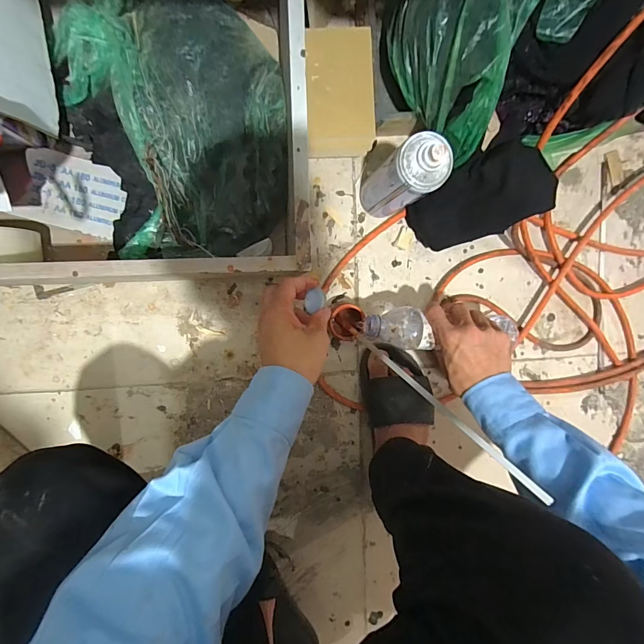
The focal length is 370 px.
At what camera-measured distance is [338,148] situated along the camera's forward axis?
20.28 inches

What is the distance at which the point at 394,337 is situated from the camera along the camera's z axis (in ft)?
1.650

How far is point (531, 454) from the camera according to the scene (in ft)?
1.293

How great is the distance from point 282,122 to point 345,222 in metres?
0.173

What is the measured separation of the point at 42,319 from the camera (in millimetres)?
506

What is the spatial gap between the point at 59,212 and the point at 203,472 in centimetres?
43.5

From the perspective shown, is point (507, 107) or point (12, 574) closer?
point (12, 574)

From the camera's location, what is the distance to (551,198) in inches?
19.70

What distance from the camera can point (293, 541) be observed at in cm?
61.2

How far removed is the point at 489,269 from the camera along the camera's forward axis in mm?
628

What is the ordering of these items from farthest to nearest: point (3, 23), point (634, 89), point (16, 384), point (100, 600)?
point (16, 384) → point (634, 89) → point (3, 23) → point (100, 600)

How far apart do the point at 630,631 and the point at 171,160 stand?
552 mm

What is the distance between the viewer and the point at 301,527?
0.613 m

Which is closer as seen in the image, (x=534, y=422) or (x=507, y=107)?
(x=534, y=422)

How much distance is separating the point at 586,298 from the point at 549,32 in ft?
1.332

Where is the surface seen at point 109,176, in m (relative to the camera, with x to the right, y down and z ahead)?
(-0.288, -0.194, 0.478)

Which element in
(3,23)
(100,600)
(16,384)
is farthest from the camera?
(16,384)

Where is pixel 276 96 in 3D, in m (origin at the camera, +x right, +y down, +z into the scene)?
(-0.057, -0.272, 0.451)

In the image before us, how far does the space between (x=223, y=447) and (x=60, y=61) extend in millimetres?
524

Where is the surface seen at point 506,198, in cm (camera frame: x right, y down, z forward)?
(23.2, -15.7, 49.8)

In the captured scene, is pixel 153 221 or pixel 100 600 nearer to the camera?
pixel 100 600

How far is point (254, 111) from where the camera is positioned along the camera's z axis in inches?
17.67

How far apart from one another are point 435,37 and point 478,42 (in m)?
0.053
